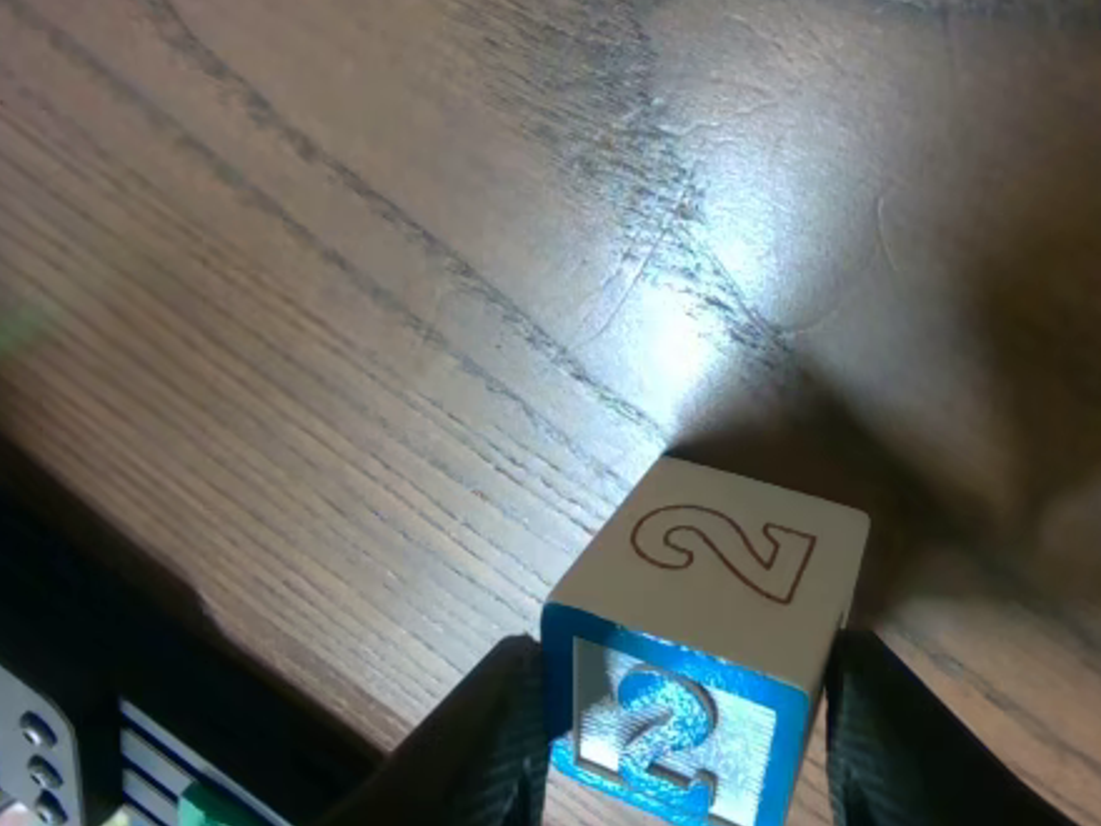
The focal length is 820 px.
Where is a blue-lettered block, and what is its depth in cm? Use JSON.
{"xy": [696, 604], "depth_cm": 8.6}
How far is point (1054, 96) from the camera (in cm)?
7.3
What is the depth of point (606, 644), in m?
0.085
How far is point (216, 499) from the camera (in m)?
0.158
